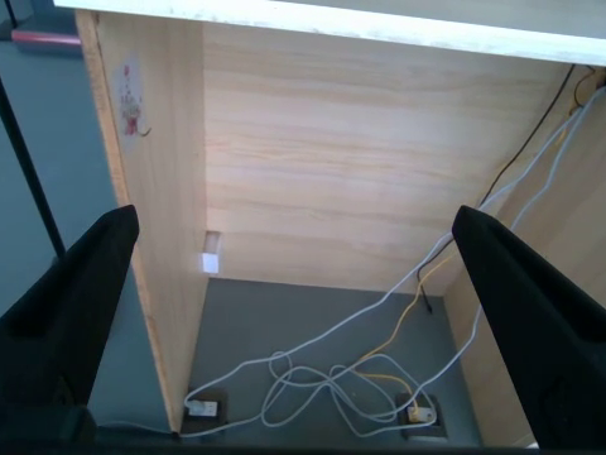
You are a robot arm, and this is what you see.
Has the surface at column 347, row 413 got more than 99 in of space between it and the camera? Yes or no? no
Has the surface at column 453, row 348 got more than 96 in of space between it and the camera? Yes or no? no
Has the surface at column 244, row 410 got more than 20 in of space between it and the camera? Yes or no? yes
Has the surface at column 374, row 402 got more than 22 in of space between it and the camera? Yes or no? yes
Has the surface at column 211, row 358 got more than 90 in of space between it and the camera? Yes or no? no
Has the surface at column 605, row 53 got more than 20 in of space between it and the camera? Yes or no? no
